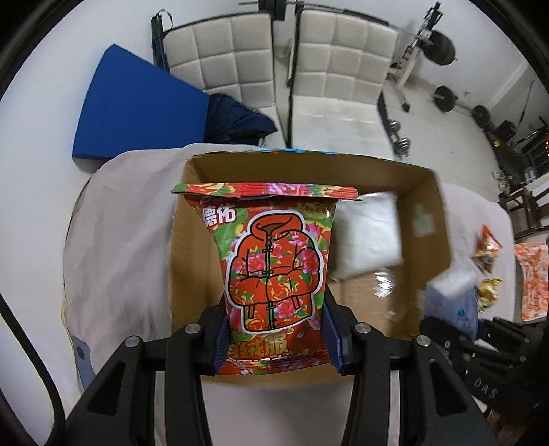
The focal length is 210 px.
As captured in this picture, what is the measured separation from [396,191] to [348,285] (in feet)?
0.557

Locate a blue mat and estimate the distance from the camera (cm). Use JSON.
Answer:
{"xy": [137, 106], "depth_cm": 36.9}

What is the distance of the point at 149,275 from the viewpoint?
0.940 ft

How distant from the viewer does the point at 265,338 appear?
0.092 m

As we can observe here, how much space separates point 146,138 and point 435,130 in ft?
6.818

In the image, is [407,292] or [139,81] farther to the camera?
[139,81]

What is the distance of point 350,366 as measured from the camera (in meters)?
0.063

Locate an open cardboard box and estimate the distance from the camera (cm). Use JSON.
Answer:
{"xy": [425, 192], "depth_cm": 25.2}

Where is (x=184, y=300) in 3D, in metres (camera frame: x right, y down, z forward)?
(-0.105, 0.077, 0.218)

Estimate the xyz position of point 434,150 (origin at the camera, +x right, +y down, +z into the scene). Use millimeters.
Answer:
(1275, -669, 1246)

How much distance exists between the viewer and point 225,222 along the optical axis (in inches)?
3.64

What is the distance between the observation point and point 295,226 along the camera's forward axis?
9.6 centimetres

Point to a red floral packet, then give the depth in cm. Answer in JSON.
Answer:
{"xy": [275, 268], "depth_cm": 9.4}

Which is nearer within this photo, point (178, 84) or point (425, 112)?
point (178, 84)

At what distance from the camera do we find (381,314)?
0.287 metres

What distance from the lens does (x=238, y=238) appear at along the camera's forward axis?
0.093 metres

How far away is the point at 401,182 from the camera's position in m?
0.270

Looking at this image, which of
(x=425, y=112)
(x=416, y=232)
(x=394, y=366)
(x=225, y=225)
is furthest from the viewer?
(x=425, y=112)

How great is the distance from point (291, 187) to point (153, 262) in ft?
0.954

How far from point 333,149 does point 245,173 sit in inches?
21.90
